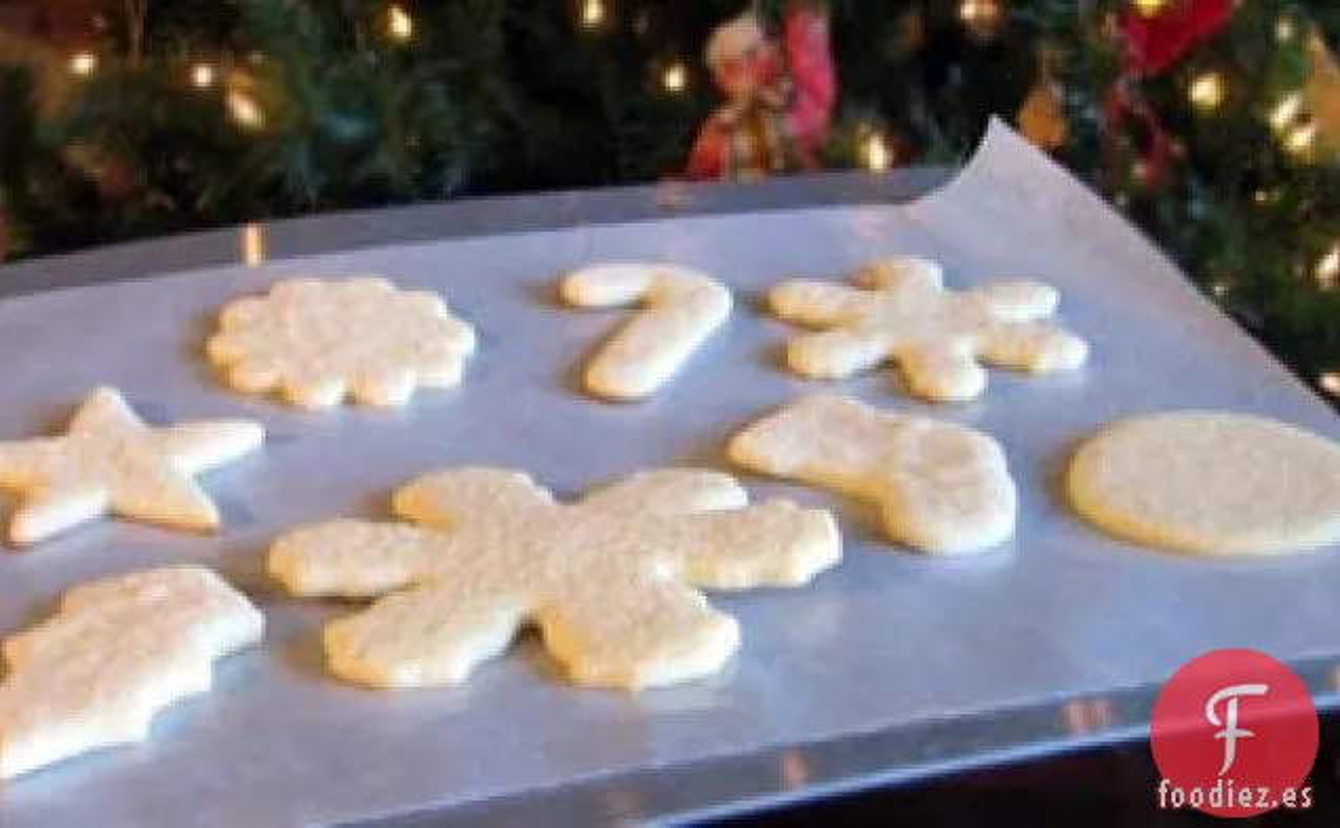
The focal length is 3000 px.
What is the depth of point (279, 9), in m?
0.918
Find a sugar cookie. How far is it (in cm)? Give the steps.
Pixel: (548, 574)
Edges: (291, 590), (839, 557)
Span in the image = √((839 − 291)² + (590 − 557)²) = 549 px
Physical span ≈ 12.4 cm
Depth = focal length × physical span / span in the image = 3000 × 12.4 / 549 = 67.8 cm
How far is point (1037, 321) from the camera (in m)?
0.810
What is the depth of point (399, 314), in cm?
79.9
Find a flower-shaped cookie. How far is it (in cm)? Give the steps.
Pixel: (340, 342)
Edges: (209, 342), (473, 342)
Span in the image = 473 − 209 = 264 px
Physical span ≈ 6.9 cm
Depth = focal length × physical span / span in the image = 3000 × 6.9 / 264 = 78.4 cm
